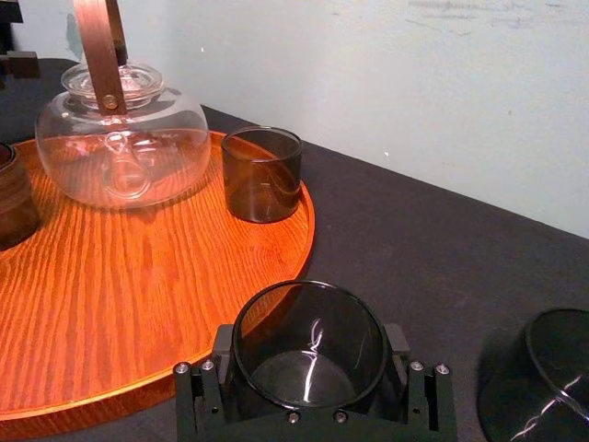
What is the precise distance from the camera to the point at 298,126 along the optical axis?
463 millimetres

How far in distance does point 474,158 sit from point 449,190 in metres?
0.042

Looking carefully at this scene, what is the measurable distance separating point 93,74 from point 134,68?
8.2cm

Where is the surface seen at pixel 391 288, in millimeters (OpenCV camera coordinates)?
(67, 44, 255)

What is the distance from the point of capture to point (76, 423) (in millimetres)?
166

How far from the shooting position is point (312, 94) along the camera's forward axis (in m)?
0.430

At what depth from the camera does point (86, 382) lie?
0.609ft

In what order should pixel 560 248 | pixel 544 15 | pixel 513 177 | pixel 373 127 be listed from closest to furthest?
1. pixel 544 15
2. pixel 560 248
3. pixel 513 177
4. pixel 373 127

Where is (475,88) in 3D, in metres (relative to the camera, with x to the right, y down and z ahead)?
(0.162, -0.125, 0.327)

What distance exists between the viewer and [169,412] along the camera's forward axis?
0.178 metres

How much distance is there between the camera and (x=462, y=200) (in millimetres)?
357

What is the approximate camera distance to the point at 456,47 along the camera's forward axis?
0.321m

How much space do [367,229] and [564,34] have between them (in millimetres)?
211

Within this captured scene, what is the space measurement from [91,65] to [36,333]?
0.171 metres

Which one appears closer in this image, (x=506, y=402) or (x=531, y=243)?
(x=506, y=402)

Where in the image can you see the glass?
(307,341)

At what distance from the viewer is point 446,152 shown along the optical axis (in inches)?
14.47

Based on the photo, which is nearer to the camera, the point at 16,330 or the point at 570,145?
the point at 16,330
